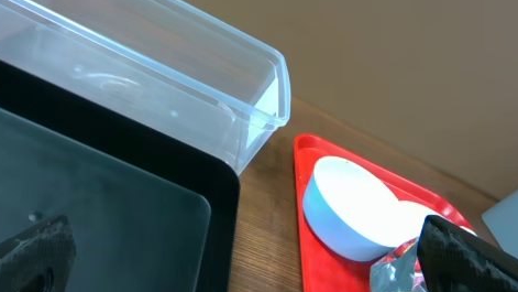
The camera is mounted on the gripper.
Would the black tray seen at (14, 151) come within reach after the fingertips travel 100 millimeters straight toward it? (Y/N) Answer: N
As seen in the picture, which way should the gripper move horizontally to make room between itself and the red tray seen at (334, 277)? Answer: left
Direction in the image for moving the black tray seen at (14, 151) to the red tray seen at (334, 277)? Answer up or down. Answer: down
